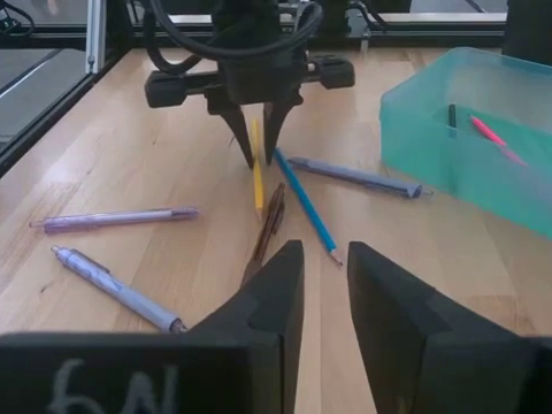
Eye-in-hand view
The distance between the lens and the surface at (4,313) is 27 cm.
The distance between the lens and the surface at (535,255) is 28 cm.
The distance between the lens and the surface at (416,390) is 6 cm.
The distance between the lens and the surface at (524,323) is 24 cm.
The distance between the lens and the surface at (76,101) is 53 cm.
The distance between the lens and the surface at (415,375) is 6 cm.
